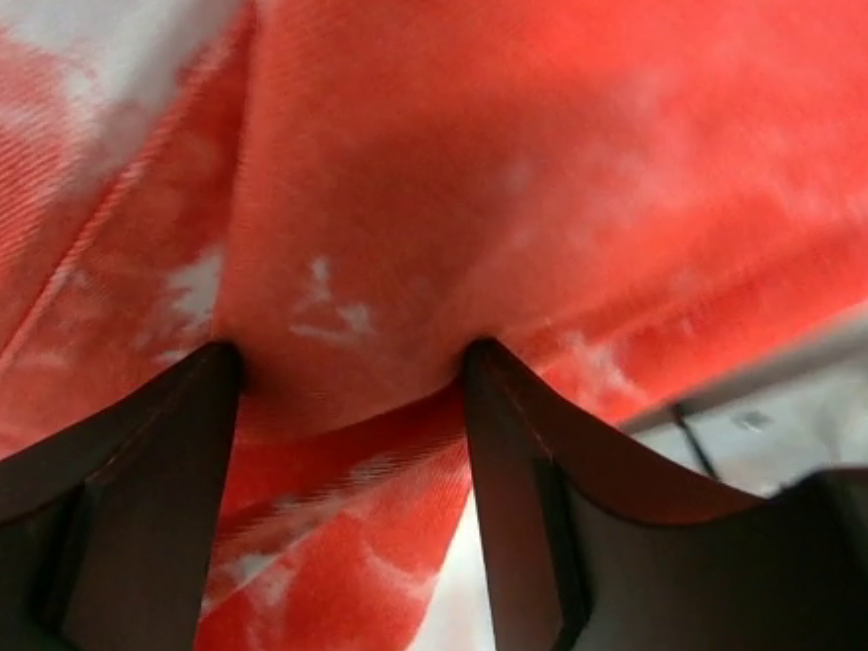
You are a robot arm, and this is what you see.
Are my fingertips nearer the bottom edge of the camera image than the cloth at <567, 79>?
yes

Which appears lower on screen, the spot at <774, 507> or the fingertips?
the spot at <774, 507>

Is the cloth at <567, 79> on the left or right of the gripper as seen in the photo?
right

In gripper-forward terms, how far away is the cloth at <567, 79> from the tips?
0.2 inches

